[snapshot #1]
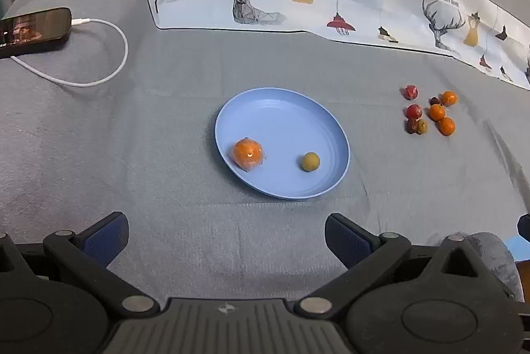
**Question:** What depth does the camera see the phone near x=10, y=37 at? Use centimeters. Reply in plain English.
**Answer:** Maybe 26 cm.

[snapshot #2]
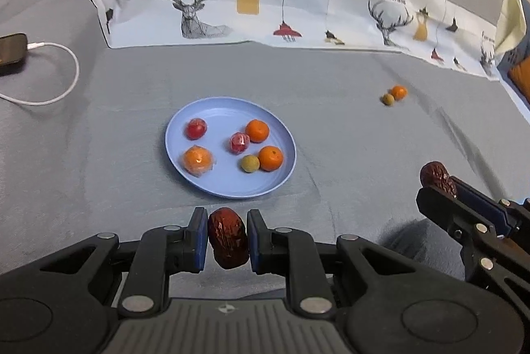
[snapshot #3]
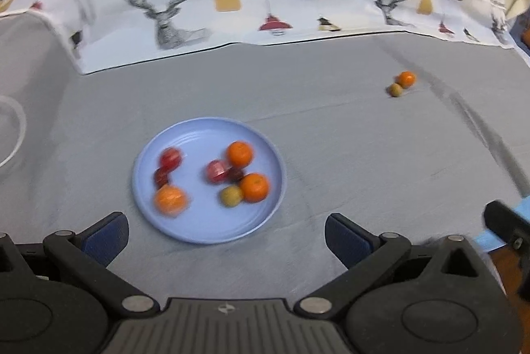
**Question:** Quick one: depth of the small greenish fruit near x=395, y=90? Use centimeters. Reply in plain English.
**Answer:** Depth: 54 cm.

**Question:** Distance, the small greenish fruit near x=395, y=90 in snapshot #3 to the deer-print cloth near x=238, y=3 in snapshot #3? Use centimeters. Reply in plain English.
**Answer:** approx 41 cm

